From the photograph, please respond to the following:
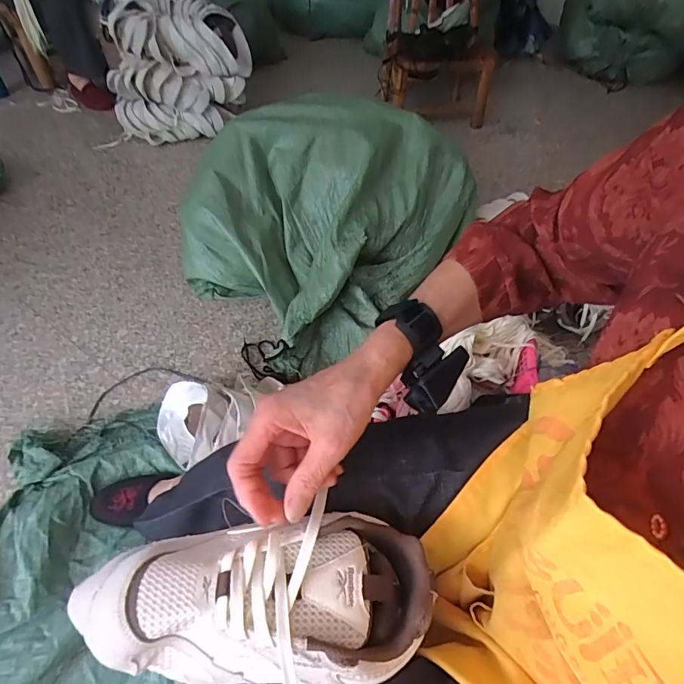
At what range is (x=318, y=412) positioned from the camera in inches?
12.05

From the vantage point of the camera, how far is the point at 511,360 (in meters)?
0.868

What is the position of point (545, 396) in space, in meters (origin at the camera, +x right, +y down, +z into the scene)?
(0.151, 0.041, 0.314)

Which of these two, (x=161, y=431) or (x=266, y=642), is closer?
(x=266, y=642)

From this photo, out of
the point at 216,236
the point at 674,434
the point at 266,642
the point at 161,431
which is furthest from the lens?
the point at 216,236

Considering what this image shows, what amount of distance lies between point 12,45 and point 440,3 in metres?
1.247

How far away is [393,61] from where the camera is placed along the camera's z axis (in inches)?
41.14

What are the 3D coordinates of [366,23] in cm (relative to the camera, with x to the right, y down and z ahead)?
(6.1, -79.1, 105.4)

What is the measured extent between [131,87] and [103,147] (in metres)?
0.223

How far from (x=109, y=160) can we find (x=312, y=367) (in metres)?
0.852

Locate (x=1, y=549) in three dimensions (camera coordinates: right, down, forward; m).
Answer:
(-0.519, 0.316, 0.647)

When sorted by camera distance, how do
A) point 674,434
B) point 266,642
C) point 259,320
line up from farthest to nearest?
point 259,320 → point 266,642 → point 674,434

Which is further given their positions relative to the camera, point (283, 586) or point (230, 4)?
point (230, 4)

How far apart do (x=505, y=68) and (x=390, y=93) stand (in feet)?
1.469

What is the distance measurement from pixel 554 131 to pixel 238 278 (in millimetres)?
1103

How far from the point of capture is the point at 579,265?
0.354 m

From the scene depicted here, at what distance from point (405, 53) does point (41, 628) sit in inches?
52.17

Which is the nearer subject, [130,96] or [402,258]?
[402,258]

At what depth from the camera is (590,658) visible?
0.238 m

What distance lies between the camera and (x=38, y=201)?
110.9 cm

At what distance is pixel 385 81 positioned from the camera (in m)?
1.113

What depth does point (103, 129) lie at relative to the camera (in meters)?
1.184

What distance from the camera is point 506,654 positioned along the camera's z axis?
29.6 centimetres
